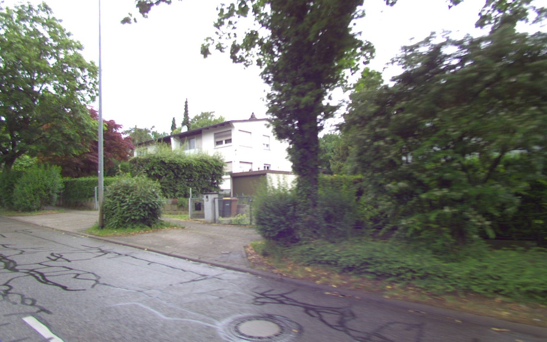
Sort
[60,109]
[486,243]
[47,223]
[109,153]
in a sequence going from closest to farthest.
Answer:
[486,243], [47,223], [60,109], [109,153]

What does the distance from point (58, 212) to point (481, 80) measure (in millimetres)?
22033

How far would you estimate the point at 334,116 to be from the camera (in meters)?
6.95

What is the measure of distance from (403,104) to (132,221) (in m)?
9.54

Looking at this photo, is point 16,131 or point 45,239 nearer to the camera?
point 45,239

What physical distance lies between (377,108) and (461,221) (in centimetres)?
240

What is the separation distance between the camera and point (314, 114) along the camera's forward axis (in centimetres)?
712

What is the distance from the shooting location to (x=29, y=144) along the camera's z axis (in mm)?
19043

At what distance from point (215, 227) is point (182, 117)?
46421mm

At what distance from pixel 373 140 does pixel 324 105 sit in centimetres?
132

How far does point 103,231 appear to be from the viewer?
11.2 metres

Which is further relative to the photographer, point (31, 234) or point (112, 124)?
point (112, 124)

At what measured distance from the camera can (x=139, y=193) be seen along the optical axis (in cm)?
1174

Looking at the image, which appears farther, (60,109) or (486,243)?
(60,109)

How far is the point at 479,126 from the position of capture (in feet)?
16.1

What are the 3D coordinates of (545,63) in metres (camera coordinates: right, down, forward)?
(3.55, -1.36, 4.57)

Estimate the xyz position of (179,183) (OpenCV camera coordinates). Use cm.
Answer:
(-523, 66, 1818)

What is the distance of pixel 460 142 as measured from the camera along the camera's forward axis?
517 centimetres

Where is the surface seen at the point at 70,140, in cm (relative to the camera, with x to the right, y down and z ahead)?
(-1201, -175, 1896)

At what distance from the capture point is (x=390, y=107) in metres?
5.76

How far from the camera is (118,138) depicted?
25363 millimetres

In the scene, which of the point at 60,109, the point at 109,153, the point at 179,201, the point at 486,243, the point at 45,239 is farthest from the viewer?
the point at 109,153

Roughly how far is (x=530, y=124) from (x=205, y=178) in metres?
17.5
